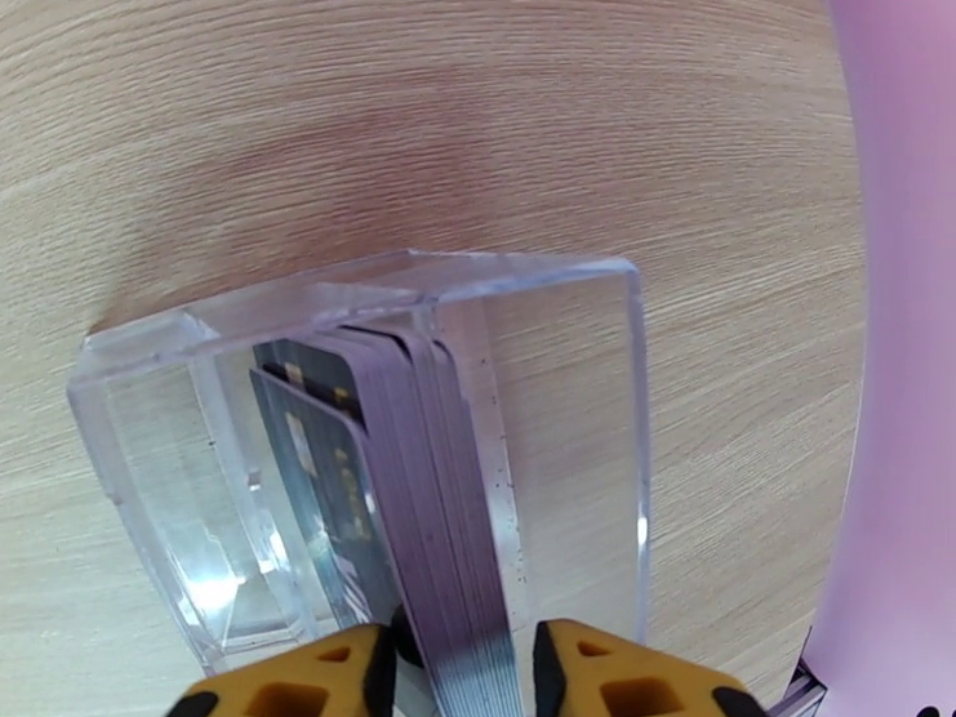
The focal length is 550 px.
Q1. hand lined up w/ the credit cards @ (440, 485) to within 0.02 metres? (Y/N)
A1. N

